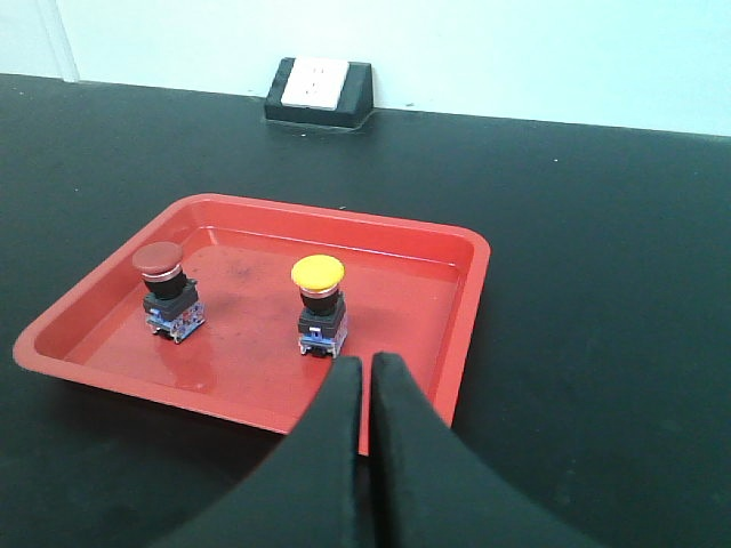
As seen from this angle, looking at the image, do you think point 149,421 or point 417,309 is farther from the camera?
point 417,309

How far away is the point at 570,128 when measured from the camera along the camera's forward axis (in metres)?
0.795

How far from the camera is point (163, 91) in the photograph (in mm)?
973

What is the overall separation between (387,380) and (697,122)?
2.694 feet

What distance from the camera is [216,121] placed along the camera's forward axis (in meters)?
0.862

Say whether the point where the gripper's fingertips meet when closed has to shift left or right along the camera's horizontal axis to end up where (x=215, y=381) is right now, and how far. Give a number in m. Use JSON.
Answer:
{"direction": "left", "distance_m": 0.113}

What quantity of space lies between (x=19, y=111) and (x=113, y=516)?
80.2 cm

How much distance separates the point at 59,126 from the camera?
0.865m

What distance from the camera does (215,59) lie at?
3.066 ft

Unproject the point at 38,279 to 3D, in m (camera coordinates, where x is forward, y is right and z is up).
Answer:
(0.547, -0.313, -0.023)

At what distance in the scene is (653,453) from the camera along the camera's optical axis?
36.9cm

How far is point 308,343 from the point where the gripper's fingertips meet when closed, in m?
0.320

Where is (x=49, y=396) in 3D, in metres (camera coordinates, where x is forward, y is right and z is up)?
(0.425, -0.235, -0.105)

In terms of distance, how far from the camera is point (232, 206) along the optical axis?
59.2 cm

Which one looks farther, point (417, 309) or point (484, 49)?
point (484, 49)

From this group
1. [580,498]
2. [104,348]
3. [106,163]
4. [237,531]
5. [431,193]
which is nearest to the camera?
[237,531]

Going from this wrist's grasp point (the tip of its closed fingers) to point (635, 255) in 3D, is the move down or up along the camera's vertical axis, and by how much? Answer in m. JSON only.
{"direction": "up", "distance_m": 0.030}

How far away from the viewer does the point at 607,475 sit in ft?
1.176

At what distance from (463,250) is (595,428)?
0.198 metres

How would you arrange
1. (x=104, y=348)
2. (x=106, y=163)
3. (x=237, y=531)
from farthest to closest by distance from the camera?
(x=106, y=163) > (x=104, y=348) > (x=237, y=531)

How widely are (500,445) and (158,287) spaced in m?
0.276

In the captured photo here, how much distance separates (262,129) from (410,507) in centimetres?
81.0

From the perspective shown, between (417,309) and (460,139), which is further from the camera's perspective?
(460,139)

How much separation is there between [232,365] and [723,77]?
701 mm

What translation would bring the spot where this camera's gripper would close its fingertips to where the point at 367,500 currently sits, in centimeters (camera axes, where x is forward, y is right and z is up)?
(22.8, 0.1, -12.1)

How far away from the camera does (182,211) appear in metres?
0.589

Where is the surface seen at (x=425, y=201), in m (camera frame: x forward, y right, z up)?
(0.646, 0.070, 0.062)
